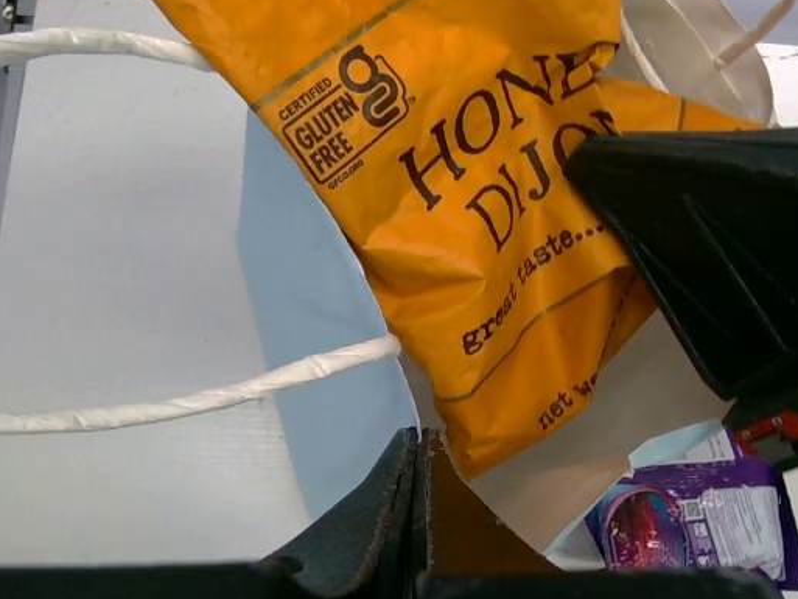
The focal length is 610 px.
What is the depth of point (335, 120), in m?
0.14
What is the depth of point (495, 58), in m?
0.16
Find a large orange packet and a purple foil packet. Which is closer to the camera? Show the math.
Large orange packet: at (431, 89), depth ≈ 15.1 cm
Purple foil packet: at (711, 507), depth ≈ 37.0 cm
Compare the depths: 15.1 < 37.0
Answer: large orange packet
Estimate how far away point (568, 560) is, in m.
0.39
